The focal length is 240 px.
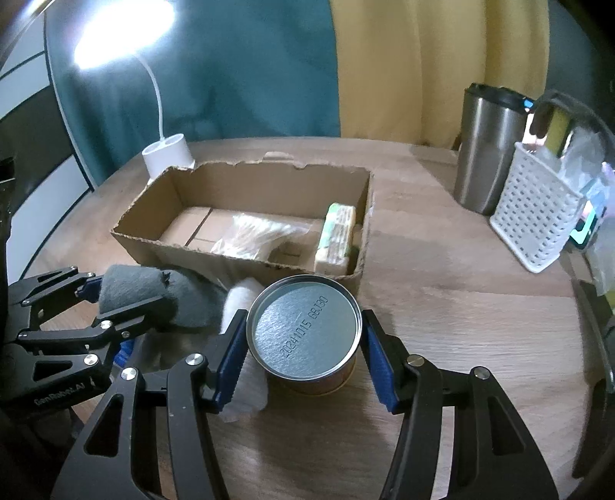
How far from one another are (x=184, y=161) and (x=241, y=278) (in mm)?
340

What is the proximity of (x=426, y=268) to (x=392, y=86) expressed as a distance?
0.34m

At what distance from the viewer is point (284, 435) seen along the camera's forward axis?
0.13 metres

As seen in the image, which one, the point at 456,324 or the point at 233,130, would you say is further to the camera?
the point at 233,130

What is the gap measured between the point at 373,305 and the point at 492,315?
0.395 ft

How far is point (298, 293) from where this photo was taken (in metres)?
0.12

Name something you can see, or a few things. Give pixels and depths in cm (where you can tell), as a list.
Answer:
- white perforated plastic basket (534, 219)
- plain silver lid (304, 331): 10.5 cm
- round wooden table (442, 292): 18.9 cm

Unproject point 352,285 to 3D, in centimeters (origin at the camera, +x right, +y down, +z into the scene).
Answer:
(2.8, 2.1, 14.0)

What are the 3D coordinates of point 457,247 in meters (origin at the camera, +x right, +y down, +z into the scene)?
(0.166, -0.003, 0.222)

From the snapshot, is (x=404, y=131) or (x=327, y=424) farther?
(x=404, y=131)

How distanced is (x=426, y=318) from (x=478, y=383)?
127mm

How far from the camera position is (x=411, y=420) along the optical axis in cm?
4.8

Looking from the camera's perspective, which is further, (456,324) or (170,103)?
(170,103)

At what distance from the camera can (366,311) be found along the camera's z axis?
112mm

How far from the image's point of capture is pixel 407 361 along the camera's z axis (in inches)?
2.89

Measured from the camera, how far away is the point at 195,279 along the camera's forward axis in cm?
16.9

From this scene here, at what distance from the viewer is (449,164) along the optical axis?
351 mm

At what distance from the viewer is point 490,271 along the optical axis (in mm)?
194
